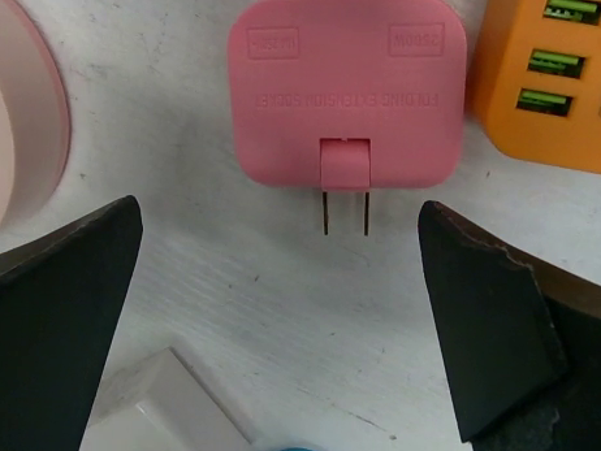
Query: How far are you from the orange power strip at (592, 77)? Measure from the fingertips. Report lengths in centimeters. Digits only.
Result: 8.8
Query: Looking at the image, how far left or right of the fingertips is the pink plug adapter at (346, 82) (centimeters)?
Result: right 1.9
Query: What is the remaining forward travel for the fingers to reach the pink plug adapter at (346, 82) (centimeters)? Digits only.
Result: 2.2
